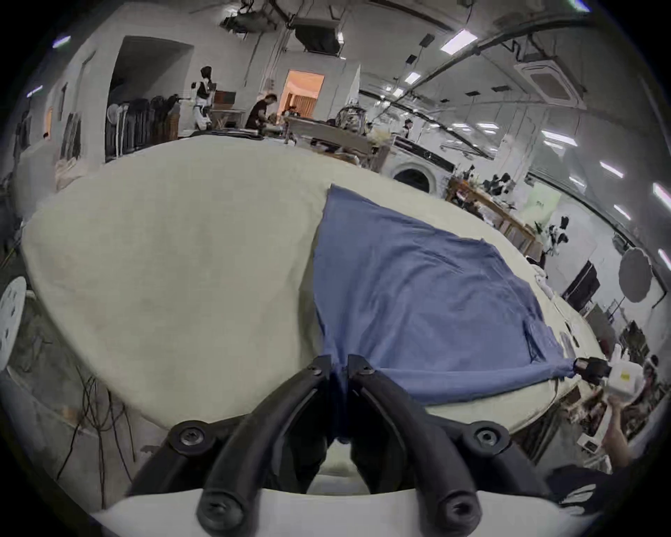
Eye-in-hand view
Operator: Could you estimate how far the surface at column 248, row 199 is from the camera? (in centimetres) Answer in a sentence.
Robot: The surface at column 248, row 199 sits 31.2 cm from the camera.
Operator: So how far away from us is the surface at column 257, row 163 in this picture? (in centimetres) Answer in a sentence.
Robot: The camera sees the surface at column 257, row 163 at a depth of 47.3 cm.
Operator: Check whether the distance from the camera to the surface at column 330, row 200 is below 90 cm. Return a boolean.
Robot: True
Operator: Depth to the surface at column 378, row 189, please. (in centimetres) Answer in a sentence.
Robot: The depth at the surface at column 378, row 189 is 64.5 cm.
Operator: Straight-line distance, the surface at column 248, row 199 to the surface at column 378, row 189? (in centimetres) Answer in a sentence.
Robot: distance from the surface at column 248, row 199 to the surface at column 378, row 189 is roughly 47.4 cm
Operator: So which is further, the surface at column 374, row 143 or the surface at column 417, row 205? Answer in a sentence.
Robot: Between the surface at column 374, row 143 and the surface at column 417, row 205, the greater distance from the camera belongs to the surface at column 374, row 143.
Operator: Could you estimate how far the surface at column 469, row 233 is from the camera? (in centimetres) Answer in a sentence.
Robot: The estimated depth of the surface at column 469, row 233 from the camera is 66.6 cm.
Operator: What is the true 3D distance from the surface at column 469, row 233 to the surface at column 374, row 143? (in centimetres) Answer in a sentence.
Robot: The distance separating the surface at column 469, row 233 and the surface at column 374, row 143 is roughly 117.5 cm.
